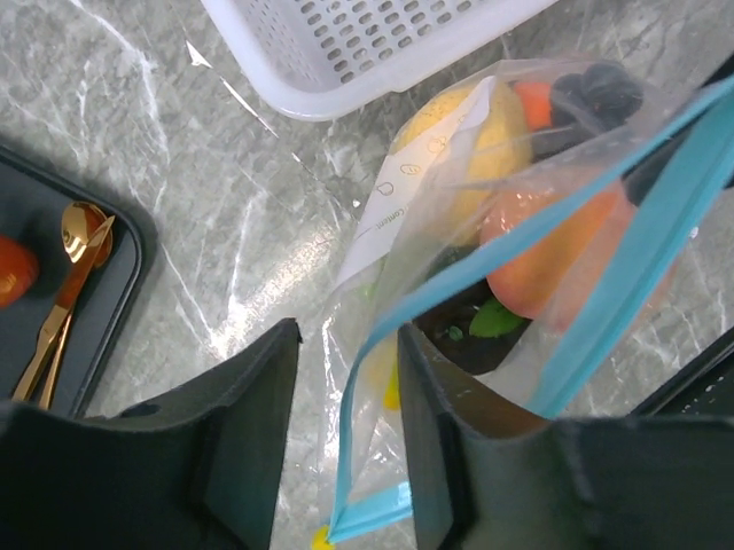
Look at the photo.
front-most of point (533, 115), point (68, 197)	Point (533, 115)
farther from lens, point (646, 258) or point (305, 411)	Point (305, 411)
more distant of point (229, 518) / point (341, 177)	Point (341, 177)
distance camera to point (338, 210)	335 mm
